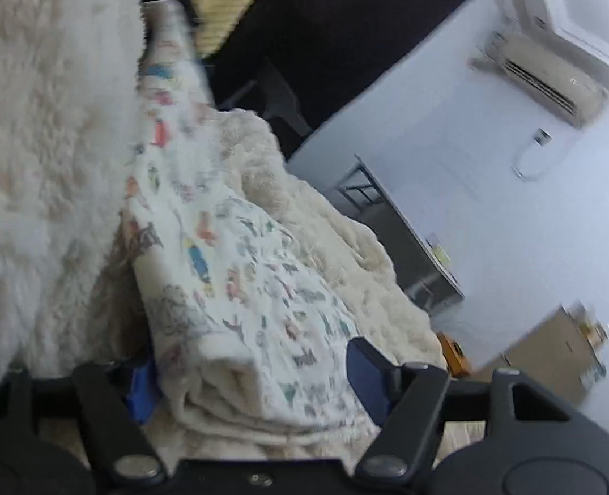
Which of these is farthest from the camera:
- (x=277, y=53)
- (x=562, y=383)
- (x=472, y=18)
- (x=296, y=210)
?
(x=472, y=18)

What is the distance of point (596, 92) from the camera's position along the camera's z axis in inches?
82.83

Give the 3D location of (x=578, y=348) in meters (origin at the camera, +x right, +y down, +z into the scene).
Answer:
(1.158, 0.411, 1.455)

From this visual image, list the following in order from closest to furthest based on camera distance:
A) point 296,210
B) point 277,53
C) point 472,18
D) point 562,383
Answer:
point 296,210, point 562,383, point 277,53, point 472,18

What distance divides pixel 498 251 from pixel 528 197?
403 mm

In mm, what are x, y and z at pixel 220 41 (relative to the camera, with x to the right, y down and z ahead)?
(-319, -825, 1517)

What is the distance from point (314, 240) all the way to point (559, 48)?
9.191 feet

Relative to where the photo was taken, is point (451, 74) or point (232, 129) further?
point (451, 74)

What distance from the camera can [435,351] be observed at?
1365 mm

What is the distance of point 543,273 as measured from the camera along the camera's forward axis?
82.30 inches

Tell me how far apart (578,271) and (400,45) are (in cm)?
174.6

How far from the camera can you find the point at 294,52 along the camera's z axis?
2216 mm

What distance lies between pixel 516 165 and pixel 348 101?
46.36 inches

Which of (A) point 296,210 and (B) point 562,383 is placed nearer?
(A) point 296,210

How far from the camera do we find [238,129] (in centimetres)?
112.7

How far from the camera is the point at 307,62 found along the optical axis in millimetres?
2298

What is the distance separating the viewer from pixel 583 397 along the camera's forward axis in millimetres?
1670

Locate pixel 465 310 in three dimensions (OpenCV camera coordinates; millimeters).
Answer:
(932, 354, 2280)

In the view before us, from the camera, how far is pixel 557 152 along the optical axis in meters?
2.303

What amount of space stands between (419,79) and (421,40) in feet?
1.170

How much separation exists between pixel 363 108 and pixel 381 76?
28.3 cm

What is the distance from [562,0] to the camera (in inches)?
85.16

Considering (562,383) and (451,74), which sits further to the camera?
(451,74)
